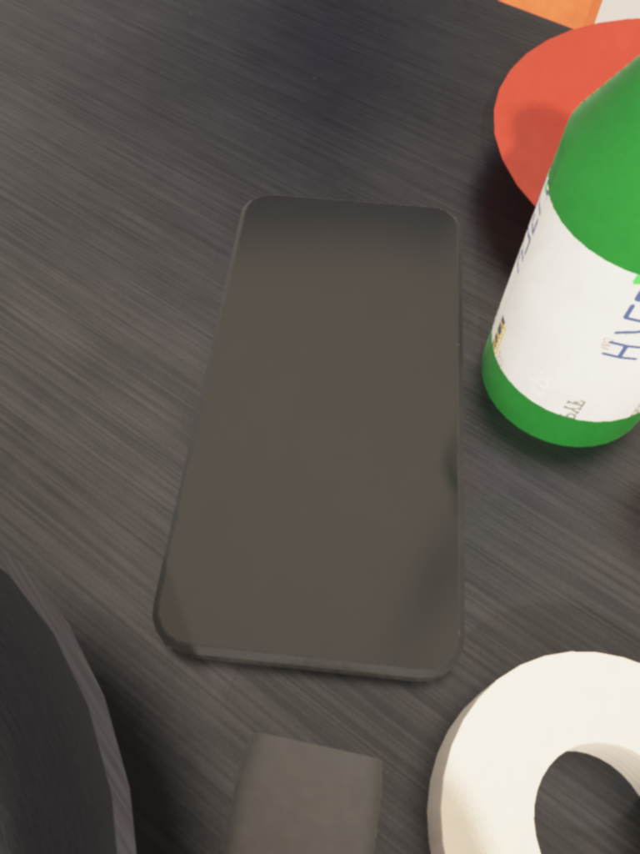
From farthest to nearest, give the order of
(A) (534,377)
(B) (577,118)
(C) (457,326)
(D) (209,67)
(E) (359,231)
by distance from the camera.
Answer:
(D) (209,67) → (E) (359,231) → (C) (457,326) → (A) (534,377) → (B) (577,118)

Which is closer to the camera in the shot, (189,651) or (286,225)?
(189,651)

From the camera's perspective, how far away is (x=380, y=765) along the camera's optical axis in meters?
0.15

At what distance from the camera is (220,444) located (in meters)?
0.19

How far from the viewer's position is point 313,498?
0.18m

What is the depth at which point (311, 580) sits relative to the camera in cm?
17.3

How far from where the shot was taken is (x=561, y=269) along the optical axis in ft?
0.51

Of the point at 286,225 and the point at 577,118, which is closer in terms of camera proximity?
the point at 577,118

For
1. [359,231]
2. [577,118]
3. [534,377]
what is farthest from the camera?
[359,231]

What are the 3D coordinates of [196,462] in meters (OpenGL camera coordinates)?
(-0.034, -0.010, -0.189)

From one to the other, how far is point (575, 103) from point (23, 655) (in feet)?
0.90

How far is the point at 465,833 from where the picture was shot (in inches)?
5.36

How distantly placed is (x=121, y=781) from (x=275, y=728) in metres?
0.06

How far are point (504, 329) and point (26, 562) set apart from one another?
0.477 feet

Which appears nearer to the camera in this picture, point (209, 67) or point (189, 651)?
point (189, 651)

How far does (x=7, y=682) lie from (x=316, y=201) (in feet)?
0.58

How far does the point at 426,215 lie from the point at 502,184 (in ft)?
0.14

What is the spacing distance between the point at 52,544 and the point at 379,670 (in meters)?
0.09

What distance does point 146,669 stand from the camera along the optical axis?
169 millimetres

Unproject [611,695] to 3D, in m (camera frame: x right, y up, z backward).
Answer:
(0.064, -0.059, -0.150)

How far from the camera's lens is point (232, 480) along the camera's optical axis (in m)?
0.19

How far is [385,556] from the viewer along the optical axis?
0.18 m

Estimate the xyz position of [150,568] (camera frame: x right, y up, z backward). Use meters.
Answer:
(-0.045, -0.038, -0.182)
